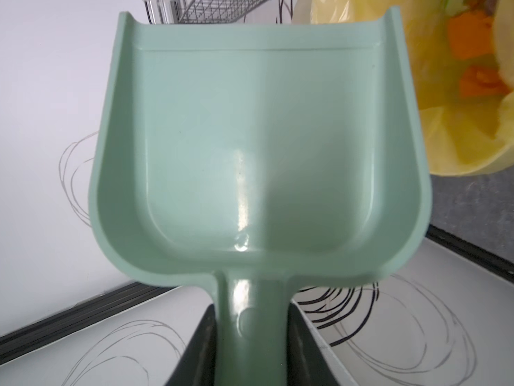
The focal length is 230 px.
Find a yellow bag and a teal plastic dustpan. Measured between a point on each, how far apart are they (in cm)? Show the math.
Yellow bag: pixel (485, 133), depth ≈ 16.9 cm
Teal plastic dustpan: pixel (261, 187), depth ≈ 12.1 cm
Difference in the image plane ≈ 16.9 cm
Depth difference = 16.9 - 12.1 = 4.8 cm
Total distance = sqrt(difference in the image plane^2 + depth difference^2) = sqrt(16.9^2 + 4.8^2) = 17.6 cm
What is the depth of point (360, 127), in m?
0.120
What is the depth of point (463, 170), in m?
0.168
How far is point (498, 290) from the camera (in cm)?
40.4
